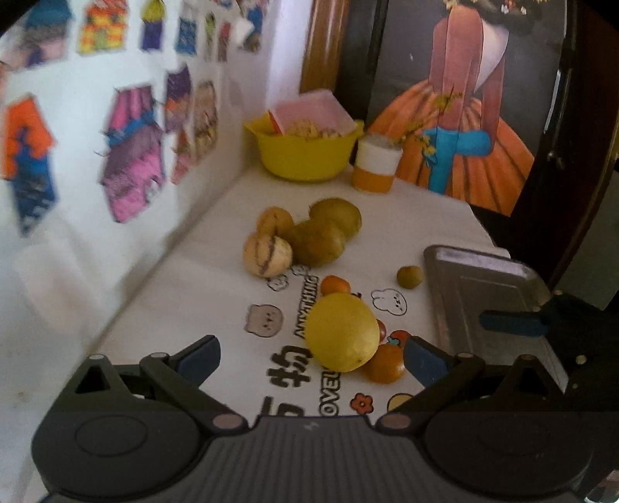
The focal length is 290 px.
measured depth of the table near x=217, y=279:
11.0 inches
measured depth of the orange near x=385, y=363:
8.1 inches
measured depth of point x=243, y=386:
7.7 inches
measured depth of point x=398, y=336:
10.1 inches
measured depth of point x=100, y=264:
6.9 inches
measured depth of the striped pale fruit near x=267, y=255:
10.4 inches
